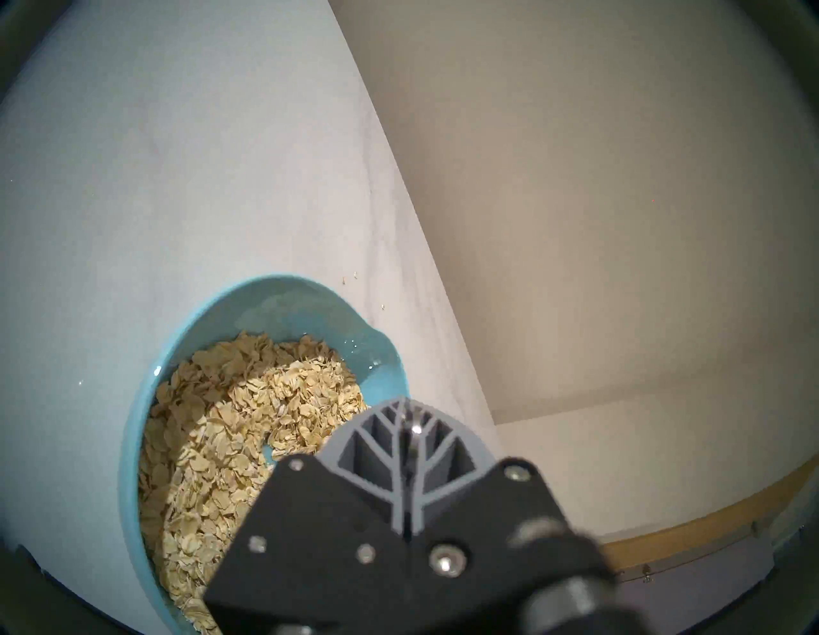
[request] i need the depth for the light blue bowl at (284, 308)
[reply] 6.9 in
